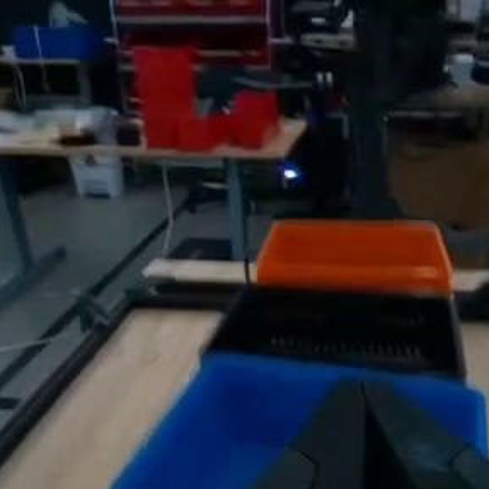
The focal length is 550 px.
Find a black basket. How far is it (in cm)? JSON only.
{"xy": [370, 331], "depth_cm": 41.2}
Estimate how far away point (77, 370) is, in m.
0.69
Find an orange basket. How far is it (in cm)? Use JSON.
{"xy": [385, 256], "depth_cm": 52.8}
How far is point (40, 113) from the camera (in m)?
2.70
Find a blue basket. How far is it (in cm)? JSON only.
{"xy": [75, 41], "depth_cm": 409.2}
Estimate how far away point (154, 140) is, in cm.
228.8
